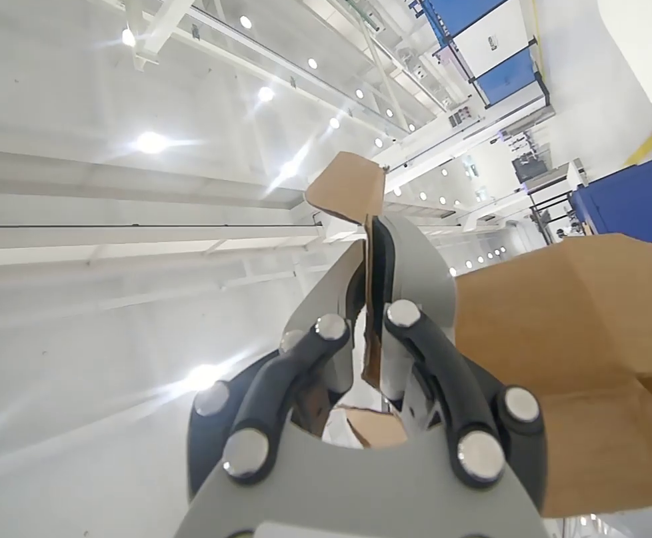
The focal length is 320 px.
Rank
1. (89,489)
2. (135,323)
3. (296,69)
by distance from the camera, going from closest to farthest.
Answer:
(89,489) → (135,323) → (296,69)

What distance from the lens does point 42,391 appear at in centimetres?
310.2

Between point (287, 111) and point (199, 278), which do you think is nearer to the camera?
point (199, 278)

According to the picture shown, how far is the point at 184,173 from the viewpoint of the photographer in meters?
4.11

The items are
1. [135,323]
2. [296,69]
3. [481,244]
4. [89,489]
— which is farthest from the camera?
[481,244]

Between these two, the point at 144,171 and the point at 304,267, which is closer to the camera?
the point at 144,171

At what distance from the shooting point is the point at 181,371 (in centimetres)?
376.7

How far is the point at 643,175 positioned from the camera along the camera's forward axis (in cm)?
88.1

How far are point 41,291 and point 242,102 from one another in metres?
3.43

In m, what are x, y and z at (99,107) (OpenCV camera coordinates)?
(-2.448, -1.742, 3.394)

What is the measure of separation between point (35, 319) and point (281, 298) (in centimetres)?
270.8

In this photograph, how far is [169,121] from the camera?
392.1 centimetres

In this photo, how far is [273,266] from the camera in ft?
16.31

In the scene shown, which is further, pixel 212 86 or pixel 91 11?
pixel 212 86

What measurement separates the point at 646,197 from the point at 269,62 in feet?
17.75

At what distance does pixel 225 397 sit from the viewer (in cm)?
7.9

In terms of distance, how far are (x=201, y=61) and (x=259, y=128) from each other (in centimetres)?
117.3

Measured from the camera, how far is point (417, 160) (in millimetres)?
5352

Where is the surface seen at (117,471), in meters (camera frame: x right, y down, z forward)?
(-1.924, 1.868, 3.155)

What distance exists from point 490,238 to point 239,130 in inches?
230.70

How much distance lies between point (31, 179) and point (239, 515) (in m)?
4.44

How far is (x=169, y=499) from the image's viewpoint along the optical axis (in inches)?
129.27

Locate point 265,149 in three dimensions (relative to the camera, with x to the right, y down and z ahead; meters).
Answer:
(-0.906, -1.872, 4.940)
